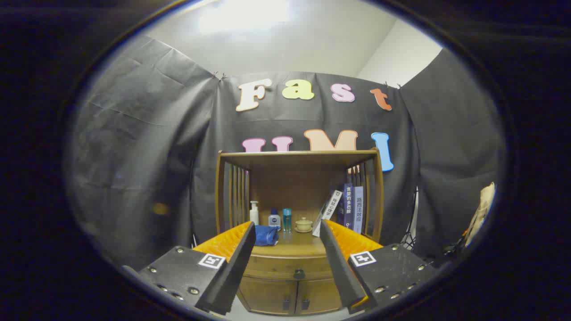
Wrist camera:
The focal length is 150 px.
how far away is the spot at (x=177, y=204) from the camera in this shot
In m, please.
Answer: 0.636 m
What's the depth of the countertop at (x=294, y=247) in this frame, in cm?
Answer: 45.5 cm
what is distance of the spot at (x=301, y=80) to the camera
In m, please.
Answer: 1.043 m
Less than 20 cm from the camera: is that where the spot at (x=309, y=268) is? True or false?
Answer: False
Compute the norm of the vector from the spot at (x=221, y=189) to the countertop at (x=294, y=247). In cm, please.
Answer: 35.1 cm
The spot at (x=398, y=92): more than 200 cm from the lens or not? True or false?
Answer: False
